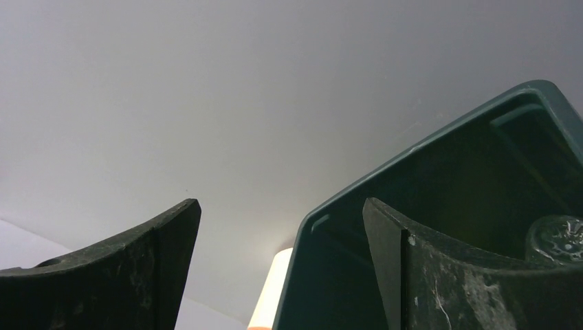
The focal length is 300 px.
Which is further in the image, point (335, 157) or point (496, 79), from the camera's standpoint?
point (335, 157)

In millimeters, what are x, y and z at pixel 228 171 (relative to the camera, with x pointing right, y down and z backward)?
(-119, 8, -542)

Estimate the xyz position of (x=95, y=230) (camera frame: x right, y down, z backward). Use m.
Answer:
(-0.534, 0.171, -0.795)

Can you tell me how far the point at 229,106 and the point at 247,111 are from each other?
0.096 feet

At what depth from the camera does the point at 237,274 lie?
81.4 cm

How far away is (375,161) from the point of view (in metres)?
0.465

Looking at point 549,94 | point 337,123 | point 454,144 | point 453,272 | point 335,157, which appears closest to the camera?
point 453,272

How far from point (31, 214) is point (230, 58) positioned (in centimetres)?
79.5

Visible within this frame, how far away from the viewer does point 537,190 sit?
0.298 meters

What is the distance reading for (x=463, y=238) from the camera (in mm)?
371

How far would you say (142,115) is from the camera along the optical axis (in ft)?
1.619

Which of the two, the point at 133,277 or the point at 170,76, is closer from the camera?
the point at 133,277

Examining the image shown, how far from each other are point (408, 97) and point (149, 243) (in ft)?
1.219

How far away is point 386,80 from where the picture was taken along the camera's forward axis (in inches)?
15.01

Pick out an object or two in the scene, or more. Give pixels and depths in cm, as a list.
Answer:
- bin (481,172): 30.0 cm

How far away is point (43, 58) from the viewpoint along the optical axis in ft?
1.509

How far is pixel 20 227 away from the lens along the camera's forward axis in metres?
0.858

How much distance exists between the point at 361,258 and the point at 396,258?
35.2cm
